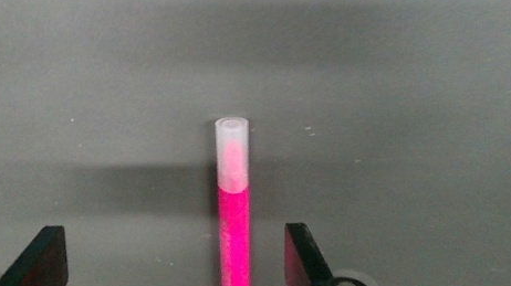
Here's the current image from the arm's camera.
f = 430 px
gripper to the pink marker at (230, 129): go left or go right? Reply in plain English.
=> The side of the gripper that the pink marker is on is the right.
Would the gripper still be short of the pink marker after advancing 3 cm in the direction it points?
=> Yep
